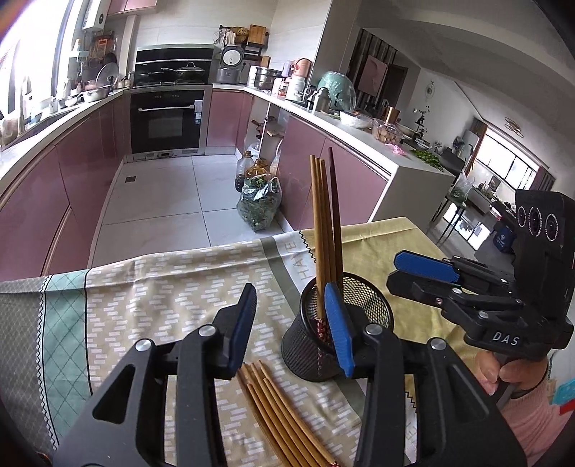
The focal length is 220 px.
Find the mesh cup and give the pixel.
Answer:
(303, 352)

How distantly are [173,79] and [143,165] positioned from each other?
0.917m

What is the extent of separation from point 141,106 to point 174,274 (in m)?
2.137

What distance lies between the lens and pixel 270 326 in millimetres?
246

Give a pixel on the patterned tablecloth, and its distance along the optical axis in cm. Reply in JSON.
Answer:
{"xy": [161, 287], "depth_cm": 23.9}

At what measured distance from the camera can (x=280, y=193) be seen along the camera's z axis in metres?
1.398

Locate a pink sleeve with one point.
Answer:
(533, 420)

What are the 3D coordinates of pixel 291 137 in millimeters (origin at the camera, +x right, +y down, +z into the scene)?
(11, -567, 1248)

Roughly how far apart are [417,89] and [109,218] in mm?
5263

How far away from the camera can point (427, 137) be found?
4.168 meters

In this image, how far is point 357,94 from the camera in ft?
9.717

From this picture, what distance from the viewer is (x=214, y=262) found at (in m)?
0.291

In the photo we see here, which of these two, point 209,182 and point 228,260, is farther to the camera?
point 209,182

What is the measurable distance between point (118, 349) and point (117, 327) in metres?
0.028

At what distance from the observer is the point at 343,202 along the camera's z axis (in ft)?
3.062

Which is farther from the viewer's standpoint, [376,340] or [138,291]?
[138,291]

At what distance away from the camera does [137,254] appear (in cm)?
107.2

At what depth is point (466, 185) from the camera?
175.0cm

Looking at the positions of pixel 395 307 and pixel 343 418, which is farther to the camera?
pixel 395 307

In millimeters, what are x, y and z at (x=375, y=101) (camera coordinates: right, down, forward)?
(1474, -2251, 3129)
